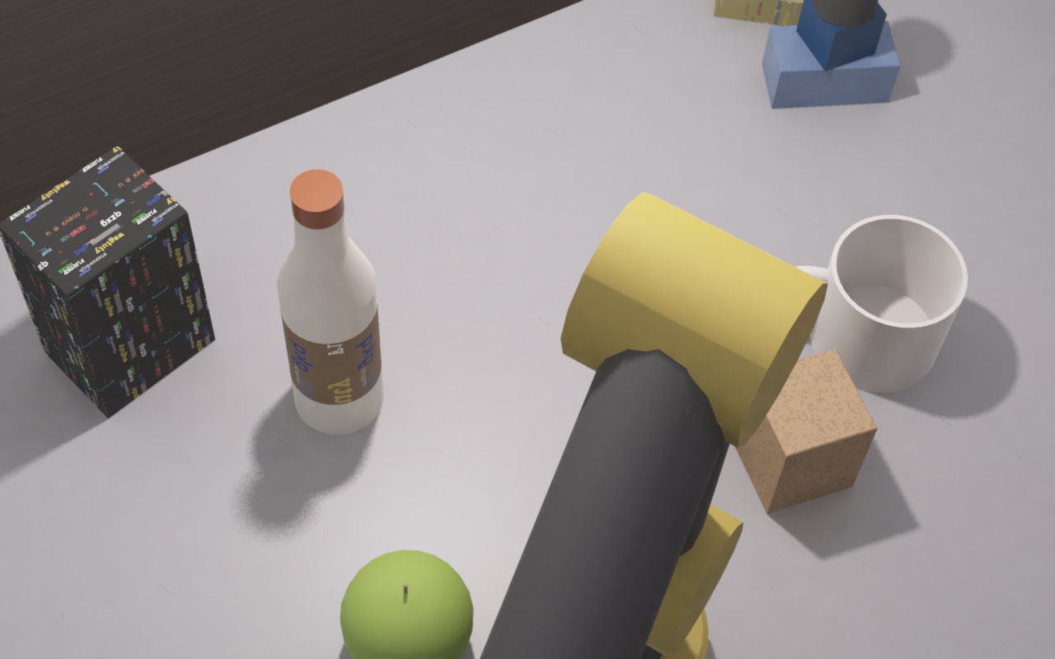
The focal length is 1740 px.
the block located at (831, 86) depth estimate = 130.9 cm
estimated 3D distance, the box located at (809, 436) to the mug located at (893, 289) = 19.9 cm
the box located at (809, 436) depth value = 108.1 cm
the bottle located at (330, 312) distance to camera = 104.0 cm
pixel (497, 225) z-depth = 125.8 cm
